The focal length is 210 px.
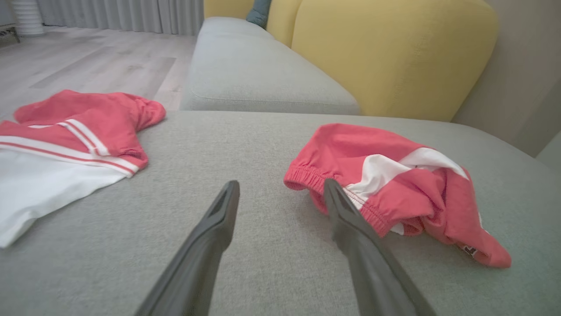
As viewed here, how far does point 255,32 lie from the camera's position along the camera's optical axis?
60.88 inches

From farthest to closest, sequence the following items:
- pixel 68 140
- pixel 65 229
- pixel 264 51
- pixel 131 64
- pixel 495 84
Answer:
pixel 131 64
pixel 264 51
pixel 495 84
pixel 68 140
pixel 65 229

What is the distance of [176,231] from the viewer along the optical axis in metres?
0.19

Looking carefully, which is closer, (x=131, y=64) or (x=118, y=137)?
(x=118, y=137)

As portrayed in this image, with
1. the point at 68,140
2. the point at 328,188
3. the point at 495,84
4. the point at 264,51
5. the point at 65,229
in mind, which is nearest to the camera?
the point at 328,188

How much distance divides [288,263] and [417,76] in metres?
0.66

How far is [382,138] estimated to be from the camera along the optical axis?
0.24 meters

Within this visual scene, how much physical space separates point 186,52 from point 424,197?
8.887 feet

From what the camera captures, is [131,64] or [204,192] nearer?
[204,192]

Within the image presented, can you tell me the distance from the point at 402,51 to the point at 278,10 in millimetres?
1502

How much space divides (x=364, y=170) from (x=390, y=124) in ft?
1.10

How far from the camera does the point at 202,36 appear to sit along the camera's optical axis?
126.7 centimetres

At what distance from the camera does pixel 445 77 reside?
61.1 cm

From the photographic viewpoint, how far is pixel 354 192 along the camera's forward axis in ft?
0.59

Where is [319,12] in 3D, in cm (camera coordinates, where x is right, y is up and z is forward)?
(19.9, 79.9, 108.1)

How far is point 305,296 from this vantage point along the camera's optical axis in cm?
17.0

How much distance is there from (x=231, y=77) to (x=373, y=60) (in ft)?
1.53

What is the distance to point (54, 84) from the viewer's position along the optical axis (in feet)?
4.07

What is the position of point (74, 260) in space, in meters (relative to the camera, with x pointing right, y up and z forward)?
(-0.165, -0.074, 0.163)

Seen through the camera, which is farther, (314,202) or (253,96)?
(253,96)

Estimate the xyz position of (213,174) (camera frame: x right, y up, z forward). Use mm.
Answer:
(-80, -8, 255)

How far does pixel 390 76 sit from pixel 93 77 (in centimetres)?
180.4

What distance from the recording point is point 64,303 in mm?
141
